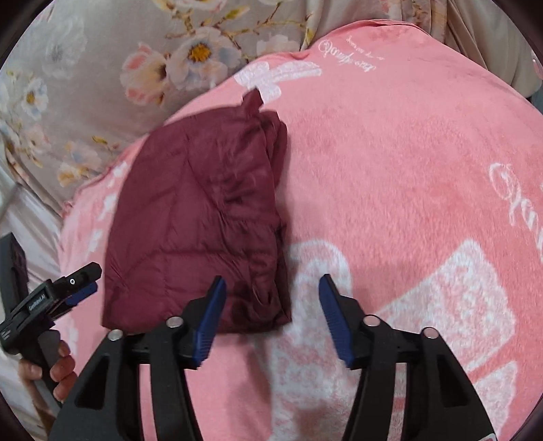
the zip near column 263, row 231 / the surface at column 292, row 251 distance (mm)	Not in the image.
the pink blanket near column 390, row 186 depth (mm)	169
